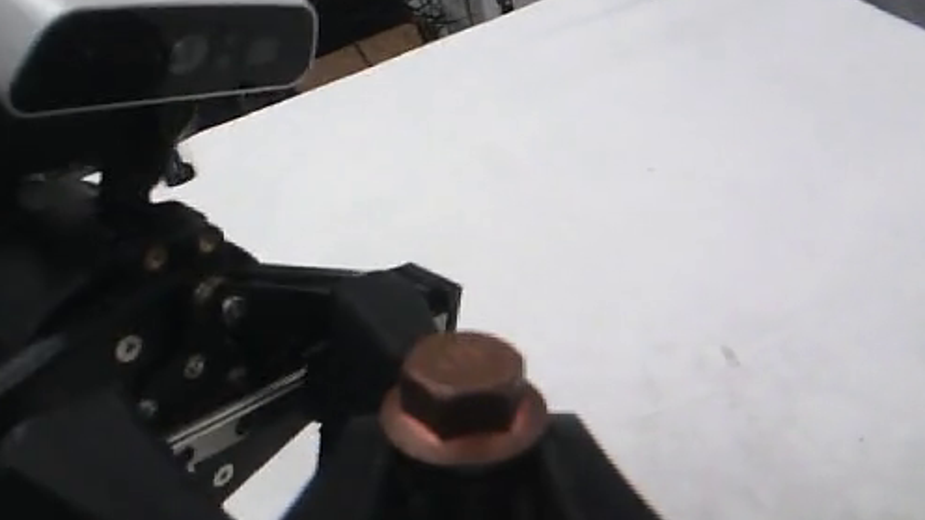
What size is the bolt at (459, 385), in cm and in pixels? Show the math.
Real size ~ 1.5 cm
Edge pixels: (399, 390), (524, 380)
Apparent size = sqrt((524 - 399)**2 + (390 - 380)**2) = 125 px
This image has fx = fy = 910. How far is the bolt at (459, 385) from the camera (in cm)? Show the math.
Depth = focal length * real size / apparent size = 910 * 1.5 / 125 = 10.9 cm
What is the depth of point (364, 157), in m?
0.640
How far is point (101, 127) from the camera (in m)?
0.190
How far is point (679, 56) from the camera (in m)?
0.654
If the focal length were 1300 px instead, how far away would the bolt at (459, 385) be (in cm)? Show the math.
Depth = focal length * real size / apparent size = 1300 * 1.5 / 125 = 15.6 cm
